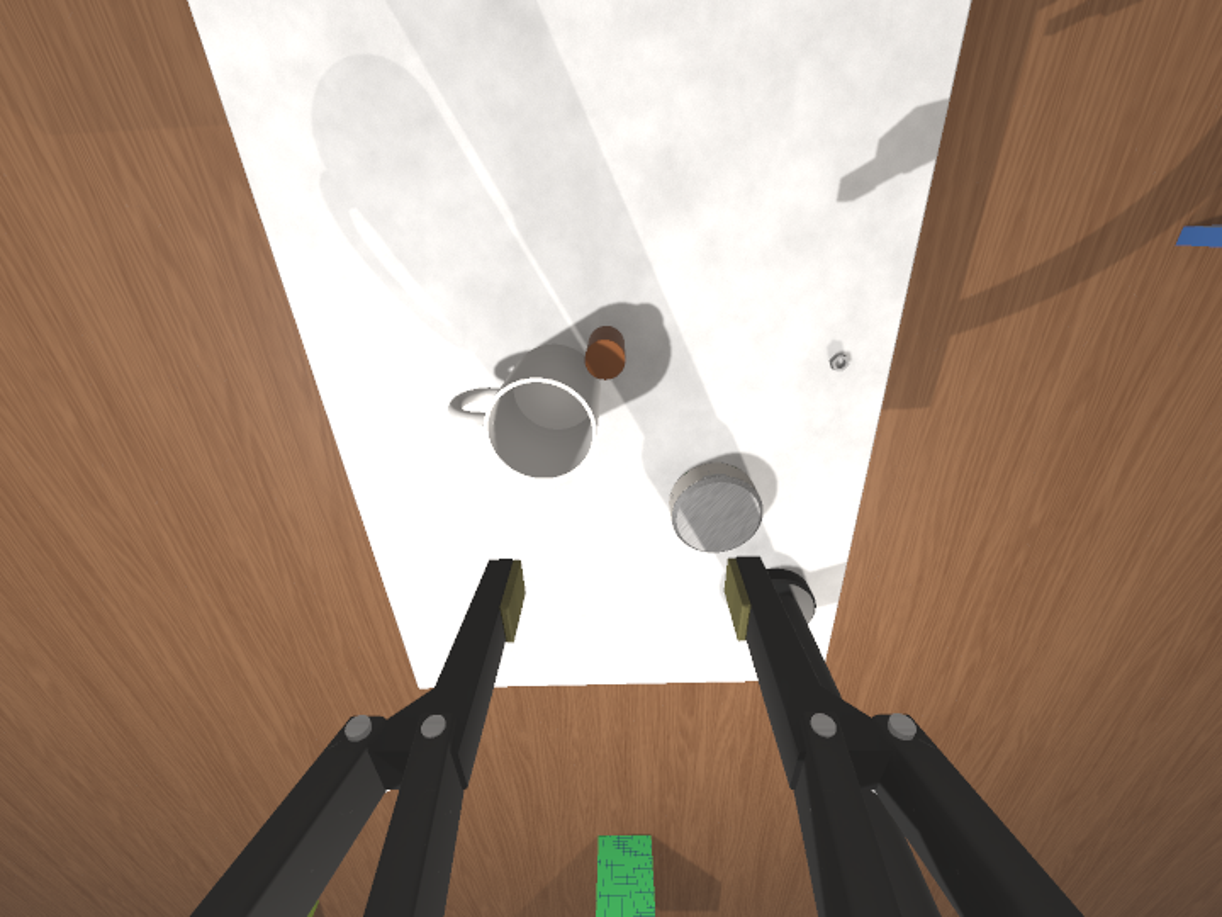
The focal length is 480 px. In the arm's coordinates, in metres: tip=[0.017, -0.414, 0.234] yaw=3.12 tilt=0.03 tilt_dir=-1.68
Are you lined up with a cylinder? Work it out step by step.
Cylinder: pixel (605, 354)
Going straight down, the gripper lands at: (619, 361)
Gap right in the image ≈ -0.011 m
Gap up in the image ≈ 0.006 m
Image right, in the arm's axes = (cos(yaw), sin(yaw)) = (cos(3.12), sin(3.12)) = (-1.000, 0.022)
Image up, in the arm's axes = (-sin(yaw), cos(yaw)) = (-0.022, -1.000)
Move = gap right × image right + gap up × image up = -0.011 × (-1.000, 0.022) + 0.006 × (-0.022, -1.000) = (0.011, -0.006) m
Goal = tip + move = (0.017, -0.414) + (0.011, -0.006) = (0.028, -0.420) m
Length of the move = √(0.011² + (-0.006)²) = 0.013 m
Lined up (within 0.02 m)? 0.013 < 0.02, so yes
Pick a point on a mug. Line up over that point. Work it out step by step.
Mug: pixel (538, 415)
Going straight down, the gripper lands at: (619, 361)
Gap right in the image ≈ -0.074 m
Gap up in the image ≈ -0.061 m
Image right, in the arm's axes = (cos(yaw), sin(yaw)) = (cos(3.12), sin(3.12)) = (-1.000, 0.022)
Image up, in the arm's axes = (-sin(yaw), cos(yaw)) = (-0.022, -1.000)
Move = gap right × image right + gap up × image up = -0.074 × (-1.000, 0.022) + (-0.061) × (-0.022, -1.000) = (0.075, 0.059) m
Goal = tip + move = (0.017, -0.414) + (0.075, 0.059) = (0.092, -0.355) m
Length of the move = √(0.075² + 0.059²) = 0.095 m
Lined up before moving (within 0.02 m)? 0.095 ≥ 0.02, so no
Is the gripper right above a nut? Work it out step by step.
Nut: pixel (844, 362)
Going straight down, the gripper lands at: (619, 361)
Gap right in the image ≈ 0.191 m
Gap up in the image ≈ -0.017 m
Image right, in the arm's axes = (cos(yaw), sin(yaw)) = (cos(3.12), sin(3.12)) = (-1.000, 0.022)
Image up, in the arm's axes = (-sin(yaw), cos(yaw)) = (-0.022, -1.000)
Move = gap right × image right + gap up × image up = 0.191 × (-1.000, 0.022) + (-0.017) × (-0.022, -1.000) = (-0.191, 0.021) m
Goal = tip + move = (0.017, -0.414) + (-0.191, 0.021) = (-0.174, -0.393) m
Length of the move = √((-0.191)² + 0.021²) = 0.192 m
Lined up (within 0.02 m)? 0.192 ≥ 0.02, so no
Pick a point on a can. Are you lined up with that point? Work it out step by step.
Can: pixel (715, 508)
Going straight down, the gripper lands at: (619, 361)
Gap right in the image ≈ 0.086 m
Gap up in the image ≈ -0.143 m
Image right, in the arm's axes = (cos(yaw), sin(yaw)) = (cos(3.12), sin(3.12)) = (-1.000, 0.022)
Image up, in the arm's axes = (-sin(yaw), cos(yaw)) = (-0.022, -1.000)
Move = gap right × image right + gap up × image up = 0.086 × (-1.000, 0.022) + (-0.143) × (-0.022, -1.000) = (-0.083, 0.145) m
Goal = tip + move = (0.017, -0.414) + (-0.083, 0.145) = (-0.066, -0.269) m
Length of the move = √((-0.083)² + 0.145²) = 0.167 m
Lined up (within 0.02 m)? 0.167 ≥ 0.02, so no
